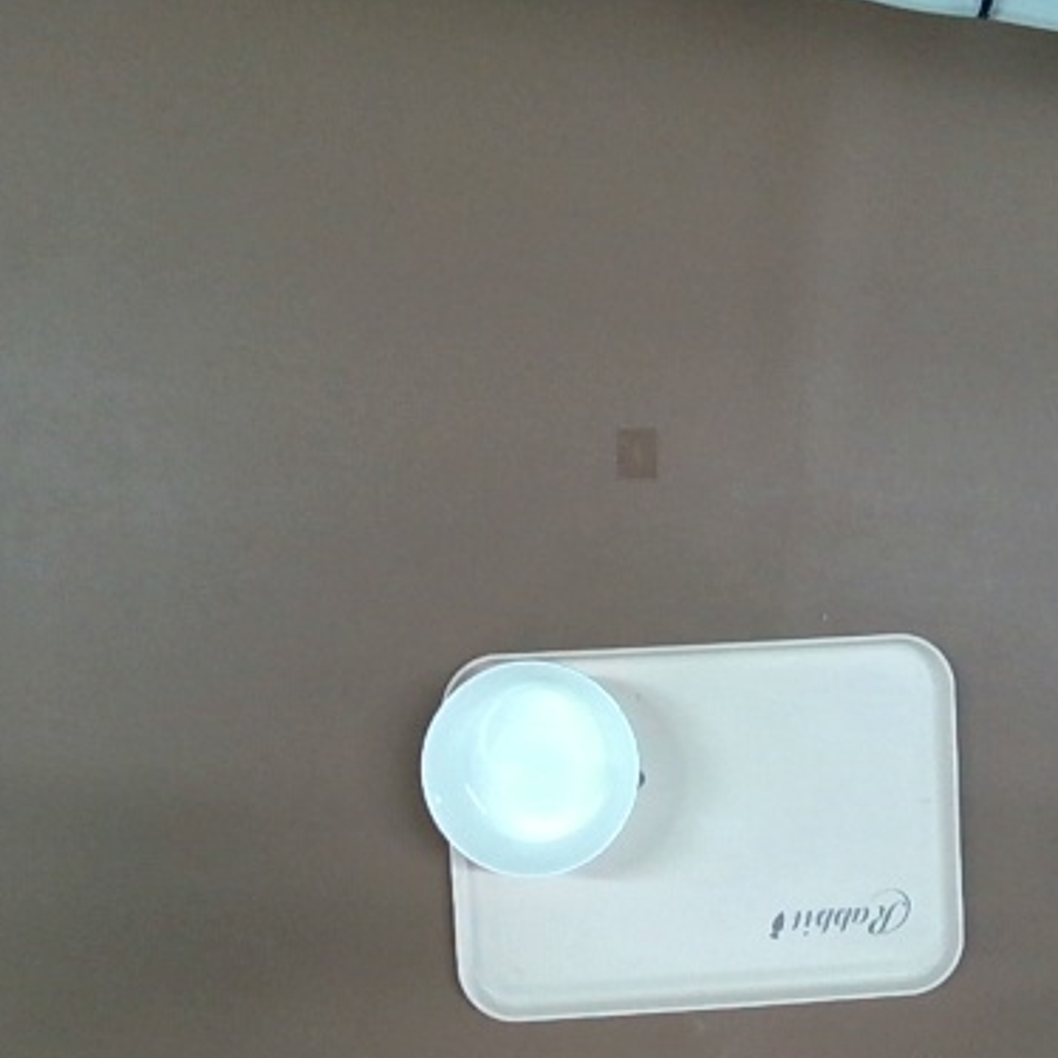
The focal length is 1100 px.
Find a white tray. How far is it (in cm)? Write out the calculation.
Location: (785, 869)
Edge pixels: (696, 649), (714, 1007)
Apparent size = sqrt((714 - 696)**2 + (1007 - 649)**2) = 358 px
Real size ~ 21.8 cm
Distance = focal length * real size / apparent size = 1100 * 21.8 / 358 = 67.0 cm
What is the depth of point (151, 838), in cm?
64.9
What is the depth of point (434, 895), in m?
0.658
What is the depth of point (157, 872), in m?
0.650
